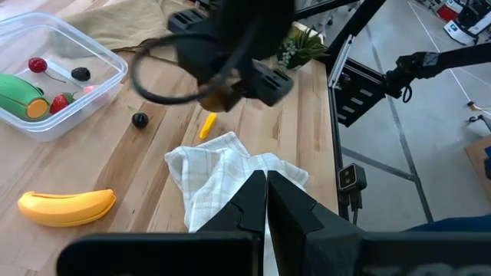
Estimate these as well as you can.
Query: Estimate, in the real 3D scene, the distance from the yellow banana at (68, 207) to the dark berry at (138, 119).
Result: 6.3 inches
Query: What gripper opening do I need for the yellow banana?
Result: 1.4 inches
Query: How far away does the yellow banana sit from the point where this was shot?
Result: 11.2 inches
